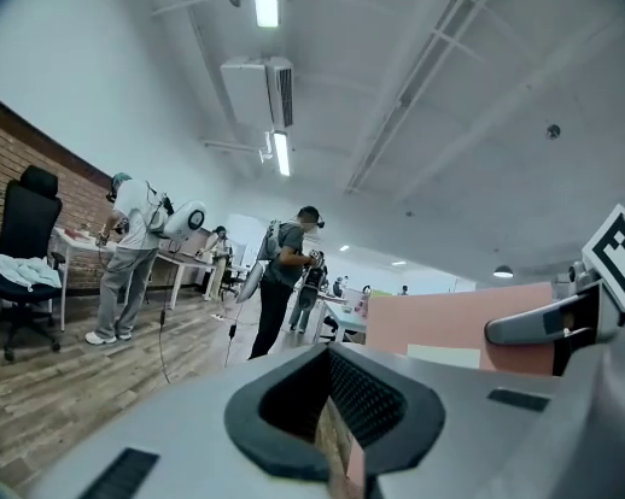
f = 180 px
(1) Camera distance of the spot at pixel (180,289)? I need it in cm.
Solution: Depth: 328.6 centimeters.
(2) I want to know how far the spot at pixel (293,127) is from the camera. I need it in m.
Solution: About 2.852 meters.
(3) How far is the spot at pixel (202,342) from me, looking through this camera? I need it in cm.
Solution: I'd say 176.9 centimeters.
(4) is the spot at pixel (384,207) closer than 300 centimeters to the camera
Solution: no
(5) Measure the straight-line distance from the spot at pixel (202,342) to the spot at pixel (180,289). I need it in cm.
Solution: Roughly 211.9 centimeters.
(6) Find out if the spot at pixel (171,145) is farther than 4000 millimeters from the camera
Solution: no
